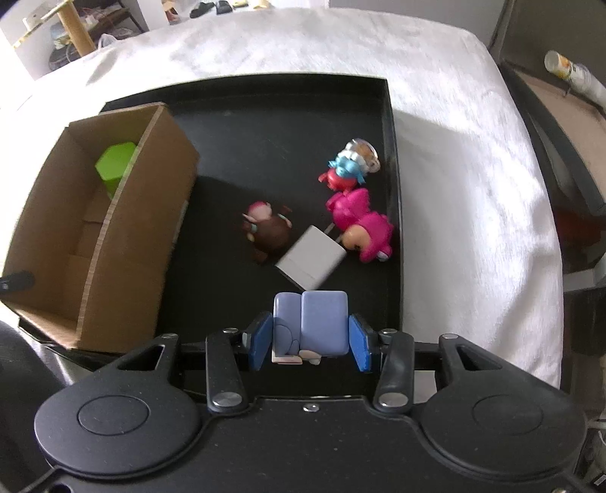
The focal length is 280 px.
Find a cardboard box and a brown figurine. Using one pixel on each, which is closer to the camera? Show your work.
Cardboard box: pixel (97, 255), depth ≈ 14.5 cm
Brown figurine: pixel (268, 230), depth ≈ 22.8 cm
Depths: 14.5 < 22.8
Answer: cardboard box
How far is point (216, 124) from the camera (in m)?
0.305
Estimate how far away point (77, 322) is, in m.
0.217
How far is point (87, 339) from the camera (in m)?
0.130
